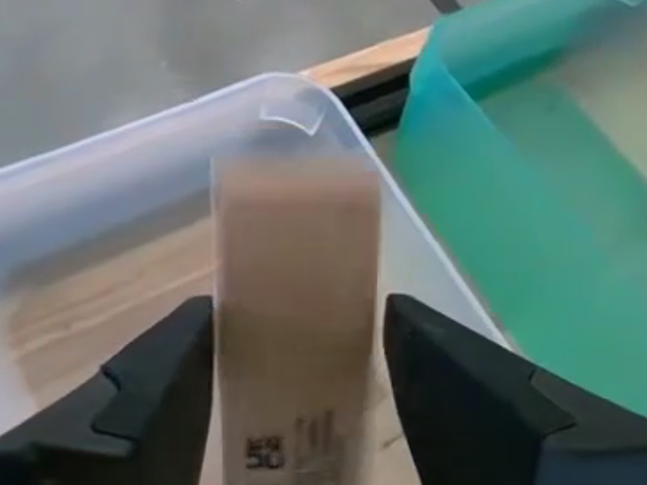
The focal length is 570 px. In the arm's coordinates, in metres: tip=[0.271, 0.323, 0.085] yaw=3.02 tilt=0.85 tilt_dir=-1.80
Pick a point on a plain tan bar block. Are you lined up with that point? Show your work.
Plain tan bar block: pixel (293, 291)
Spot straight below the gripper: (307, 325)
Gap right in the picture ≈ -0.005 m
Gap up in the picture ≈ 0.001 m
Picture right, in the arm's axes = (cos(yaw), sin(yaw)) = (cos(3.02), sin(3.02)) = (-0.993, 0.121)
Picture up, in the arm's axes = (-sin(yaw), cos(yaw)) = (-0.121, -0.993)
Move = gap right · picture right + gap up · picture up = -0.005 · (-0.993, 0.121) + 0.001 · (-0.121, -0.993) = (0.005, -0.002) m
Target = tip + move = (0.271, 0.323) + (0.005, -0.002) = (0.276, 0.321) m
Distance to move = √(0.005² + (-0.002)²) = 0.005 m
Lined up (within 0.02 m)? 0.005 < 0.02, so yes
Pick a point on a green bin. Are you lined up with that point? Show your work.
Green bin: pixel (603, 168)
Spot straight below the gripper: (307, 325)
Gap right in the picture ≈ 0.159 m
Gap up in the picture ≈ 0.110 m
Picture right, in the arm's axes = (cos(yaw), sin(yaw)) = (cos(3.02), sin(3.02)) = (-0.993, 0.121)
Picture up, in the arm's axes = (-sin(yaw), cos(yaw)) = (-0.121, -0.993)
Move = gap right · picture right + gap up · picture up = 0.159 · (-0.993, 0.121) + 0.110 · (-0.121, -0.993) = (-0.171, -0.090) m
Target = tip + move = (0.271, 0.323) + (-0.171, -0.090) = (0.100, 0.233) m
Distance to move = √((-0.171)² + (-0.090)²) = 0.193 m
Lined up (within 0.02 m)? 0.193 ≥ 0.02, so no
